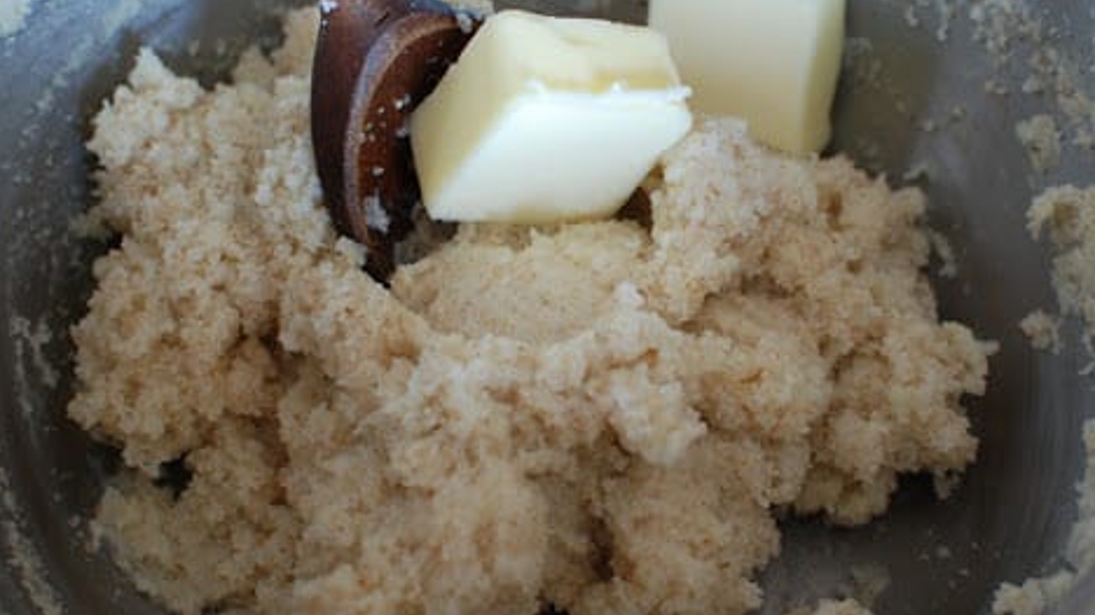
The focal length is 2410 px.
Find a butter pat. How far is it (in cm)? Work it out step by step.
Pixel: (546, 120)
Opposite edges: (415, 167), (677, 75)
Apparent size = sqrt((677 - 415)^2 + (167 - 75)^2) = 278 px
Physical size: about 4.7 cm
Distance = focal length * physical size / apparent size = 2410 * 4.7 / 278 = 40.7 cm
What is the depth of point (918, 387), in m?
0.41
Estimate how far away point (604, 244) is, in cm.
41.4
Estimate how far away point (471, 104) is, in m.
0.40
